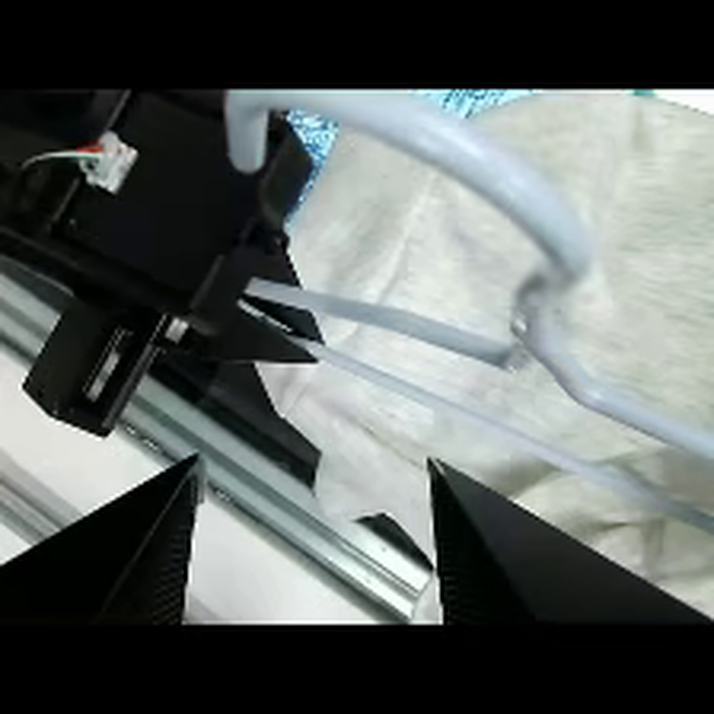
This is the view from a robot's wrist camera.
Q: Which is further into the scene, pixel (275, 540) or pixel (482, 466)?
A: Pixel (275, 540)
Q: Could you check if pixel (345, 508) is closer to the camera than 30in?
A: Yes
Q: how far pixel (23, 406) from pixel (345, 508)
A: 10.0in
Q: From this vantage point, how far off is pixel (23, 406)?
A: 20.9in
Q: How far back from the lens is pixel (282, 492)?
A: 18.4in
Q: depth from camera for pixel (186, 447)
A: 19.1in
